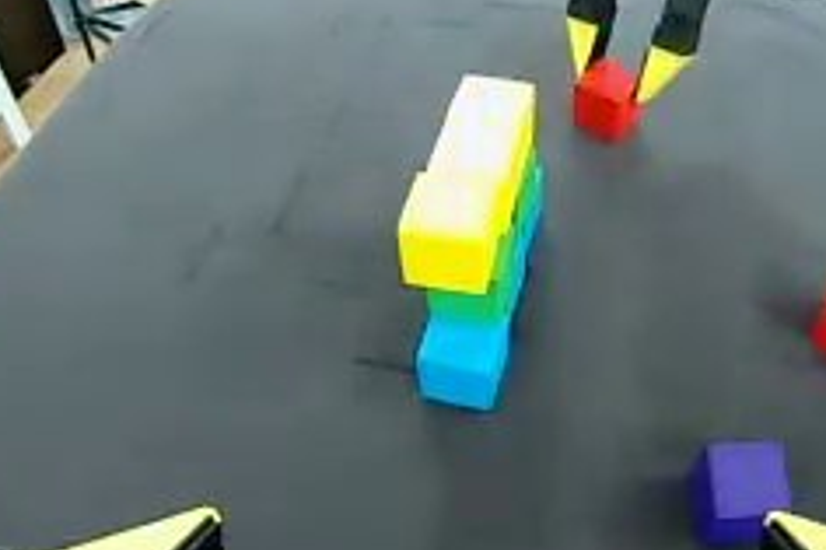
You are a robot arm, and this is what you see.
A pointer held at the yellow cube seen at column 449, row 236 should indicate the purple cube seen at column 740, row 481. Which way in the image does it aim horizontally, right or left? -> right
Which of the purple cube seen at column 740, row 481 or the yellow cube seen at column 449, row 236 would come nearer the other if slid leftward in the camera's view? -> the purple cube
